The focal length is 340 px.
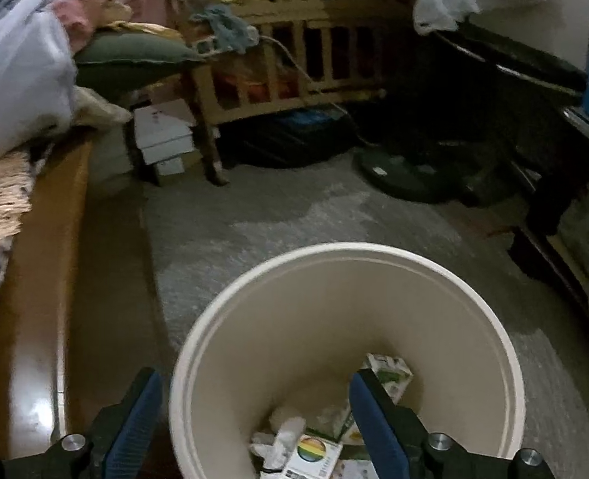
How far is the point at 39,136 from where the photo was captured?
310mm

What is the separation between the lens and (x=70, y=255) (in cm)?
20.0

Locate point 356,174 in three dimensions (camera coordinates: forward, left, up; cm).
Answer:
(104.0, -19.9, 20.6)

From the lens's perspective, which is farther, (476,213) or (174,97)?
(174,97)

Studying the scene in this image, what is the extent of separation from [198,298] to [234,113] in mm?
541

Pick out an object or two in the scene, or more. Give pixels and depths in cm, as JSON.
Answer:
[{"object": "wooden crib", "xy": [292, 54], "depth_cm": 85.6}, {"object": "milk carton", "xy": [390, 373], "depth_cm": 32.2}, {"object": "medicine box", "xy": [305, 469], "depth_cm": 29.6}]

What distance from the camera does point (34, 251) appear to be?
0.661 feet

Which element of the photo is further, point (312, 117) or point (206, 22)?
point (312, 117)

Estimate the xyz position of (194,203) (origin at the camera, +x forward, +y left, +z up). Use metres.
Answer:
(0.954, 0.288, 0.111)

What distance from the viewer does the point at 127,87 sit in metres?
0.386

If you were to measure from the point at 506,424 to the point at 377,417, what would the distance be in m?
0.178

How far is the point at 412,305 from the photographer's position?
0.305m

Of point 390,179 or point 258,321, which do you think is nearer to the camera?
point 258,321

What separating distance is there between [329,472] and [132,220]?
1.908 feet

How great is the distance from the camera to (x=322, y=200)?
3.109ft

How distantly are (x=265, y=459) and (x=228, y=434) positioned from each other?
0.086m

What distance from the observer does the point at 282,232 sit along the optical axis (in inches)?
33.74

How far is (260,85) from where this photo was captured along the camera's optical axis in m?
0.900
